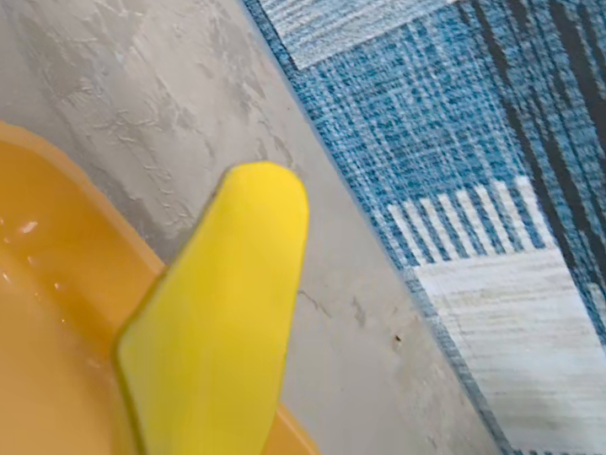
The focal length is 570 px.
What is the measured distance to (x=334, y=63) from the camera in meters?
0.44

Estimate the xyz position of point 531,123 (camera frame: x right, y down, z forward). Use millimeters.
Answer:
(146, -68, 446)

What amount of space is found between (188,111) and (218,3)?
0.270 feet

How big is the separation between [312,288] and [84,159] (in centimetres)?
19.6

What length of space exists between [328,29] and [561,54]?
0.465ft

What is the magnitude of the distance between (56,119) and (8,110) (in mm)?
24

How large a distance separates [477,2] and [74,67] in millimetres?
263

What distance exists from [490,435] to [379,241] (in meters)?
0.27

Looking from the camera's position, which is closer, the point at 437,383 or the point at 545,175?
the point at 545,175

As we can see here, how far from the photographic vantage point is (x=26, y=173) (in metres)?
0.17

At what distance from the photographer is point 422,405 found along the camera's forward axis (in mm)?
516

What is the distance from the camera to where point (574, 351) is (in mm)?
585

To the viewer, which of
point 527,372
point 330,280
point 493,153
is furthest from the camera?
point 527,372

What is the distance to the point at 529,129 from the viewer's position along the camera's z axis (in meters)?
0.45

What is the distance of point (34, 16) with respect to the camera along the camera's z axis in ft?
0.76

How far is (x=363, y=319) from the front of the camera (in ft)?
1.50

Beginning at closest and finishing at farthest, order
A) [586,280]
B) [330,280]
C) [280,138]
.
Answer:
[280,138] < [330,280] < [586,280]

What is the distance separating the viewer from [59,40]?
241 millimetres

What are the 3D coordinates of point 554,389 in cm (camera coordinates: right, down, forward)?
(21.7, 13.7, 62.6)

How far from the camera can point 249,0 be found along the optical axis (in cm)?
41.5

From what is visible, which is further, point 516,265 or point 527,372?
point 527,372

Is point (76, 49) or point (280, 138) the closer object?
point (76, 49)

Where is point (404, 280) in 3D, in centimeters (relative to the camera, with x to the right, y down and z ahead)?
(8.4, 4.4, 57.5)
